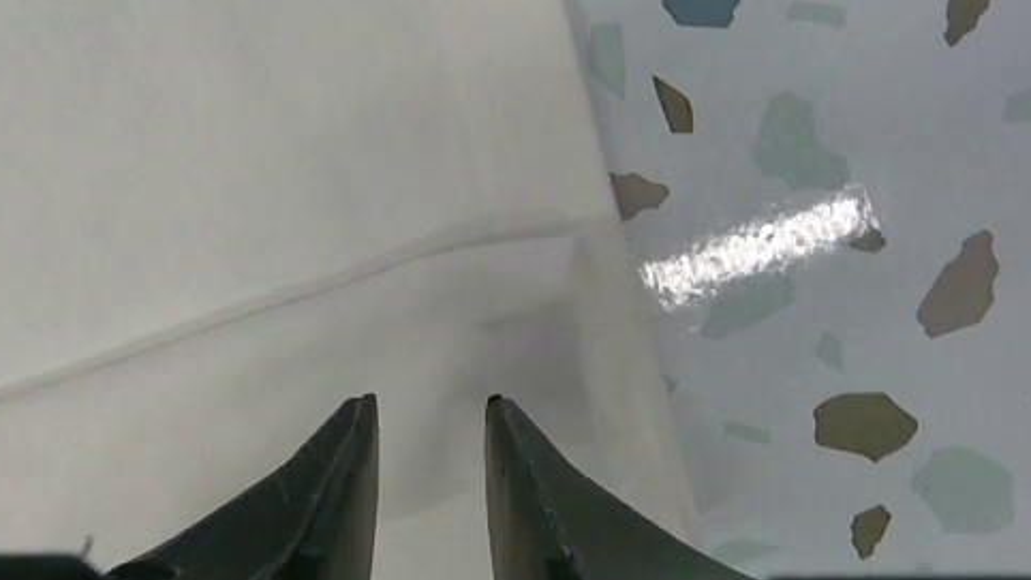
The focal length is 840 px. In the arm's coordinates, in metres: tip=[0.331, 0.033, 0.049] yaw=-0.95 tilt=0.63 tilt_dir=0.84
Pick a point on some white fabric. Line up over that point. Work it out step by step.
White fabric: pixel (163, 71)
Going straight down, the gripper lands at: (458, 354)
Error right in the image ≈ -0.063 m
Error up in the image ≈ 0.061 m
Image right, in the arm's axes = (cos(yaw), sin(yaw)) = (cos(-0.95), sin(-0.95)) = (0.582, -0.813)
Image up, in the arm's axes = (-sin(yaw), cos(yaw)) = (0.813, 0.582)
Move = error right * image right + error up * image up = -0.063 * (0.582, -0.813) + 0.061 * (0.813, 0.582) = (0.013, 0.087) m
Goal = tip + move = (0.331, 0.033) + (0.013, 0.087) = (0.344, 0.120) m
Distance to move = sqrt(0.013^2 + 0.087^2) = 0.088 m
Lined up already (within 0.02 m)? 0.088 >= 0.02, so no
